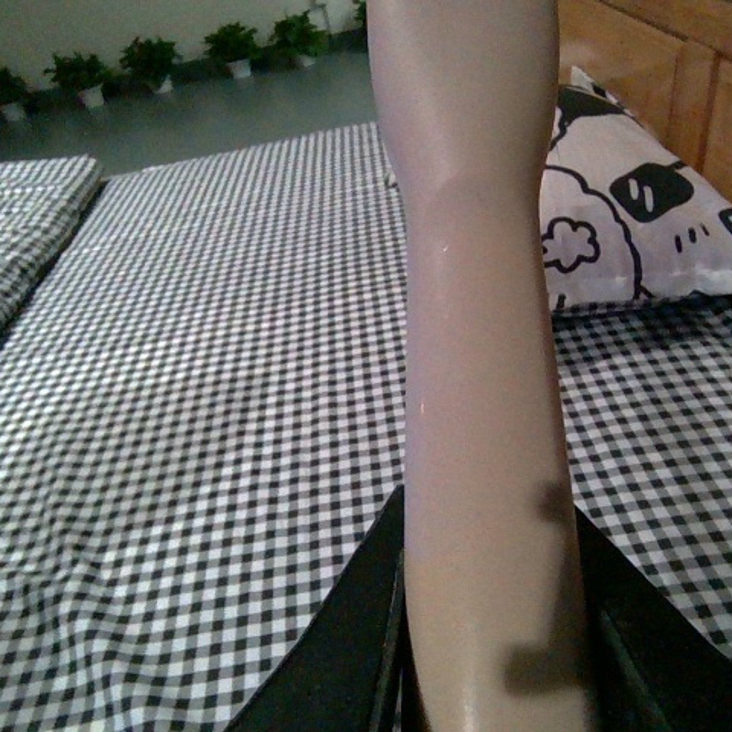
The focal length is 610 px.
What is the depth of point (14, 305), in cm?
95.1
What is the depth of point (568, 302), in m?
0.668
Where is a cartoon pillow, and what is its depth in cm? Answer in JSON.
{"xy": [636, 232], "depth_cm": 64.4}
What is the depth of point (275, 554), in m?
0.549
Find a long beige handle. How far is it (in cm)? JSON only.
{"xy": [464, 69], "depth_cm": 10.7}
